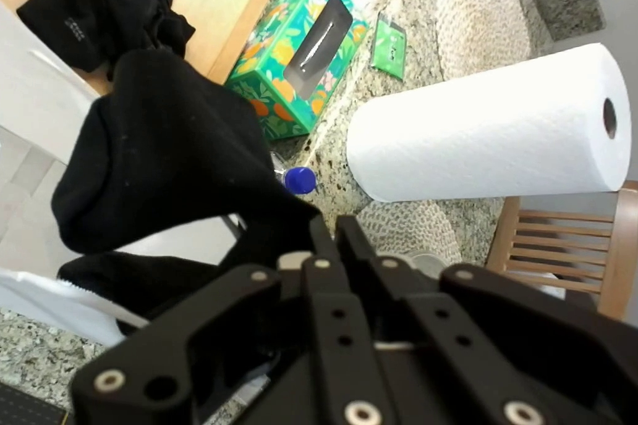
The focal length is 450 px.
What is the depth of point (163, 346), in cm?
9.5
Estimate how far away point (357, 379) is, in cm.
7.7
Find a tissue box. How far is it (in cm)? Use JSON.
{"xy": [307, 36], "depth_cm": 61.7}
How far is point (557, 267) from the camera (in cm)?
137.9
